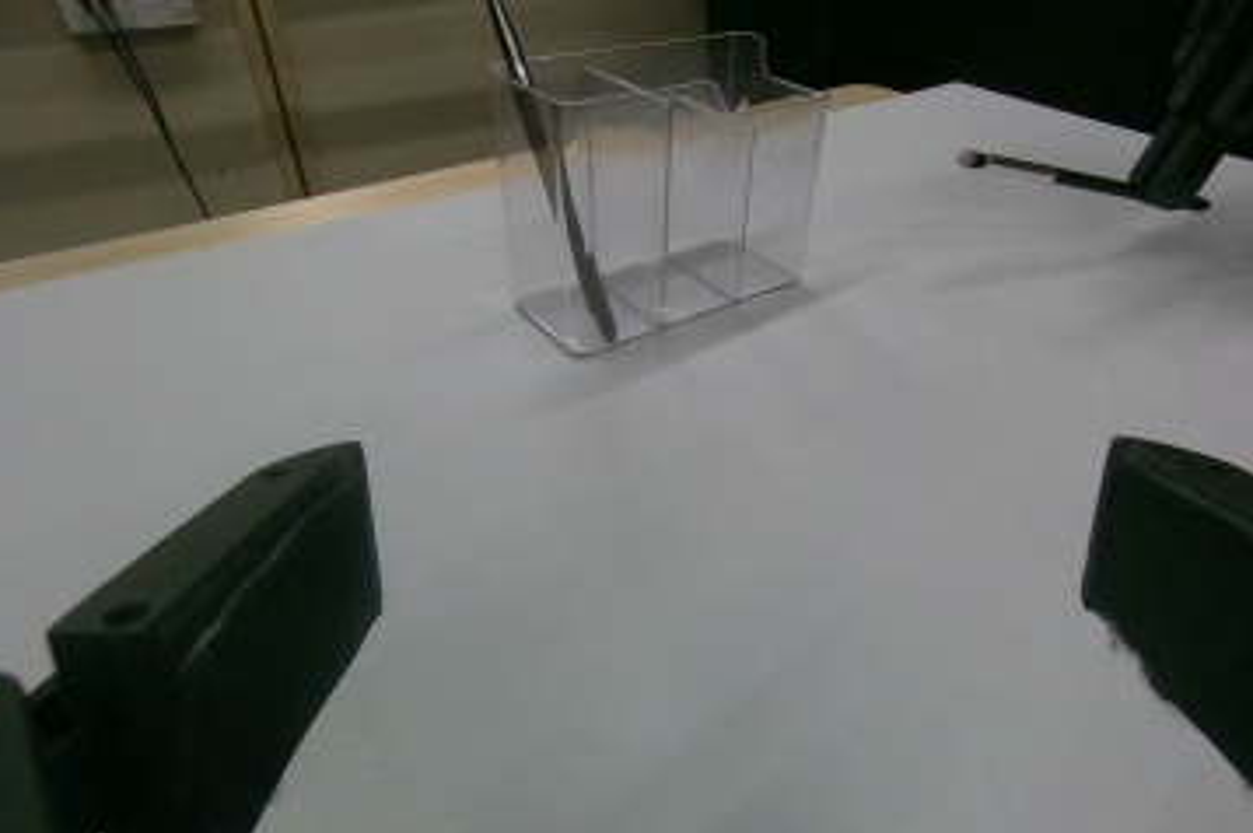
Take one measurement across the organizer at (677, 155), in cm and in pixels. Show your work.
Real span ≈ 13.2 cm
Opposite edges: (504, 213), (813, 174)
Span in the image = √((813 - 504)² + (213 - 174)²) = 311 px
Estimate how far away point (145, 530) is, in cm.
23.1
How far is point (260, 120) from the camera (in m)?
1.313
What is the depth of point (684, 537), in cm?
23.4
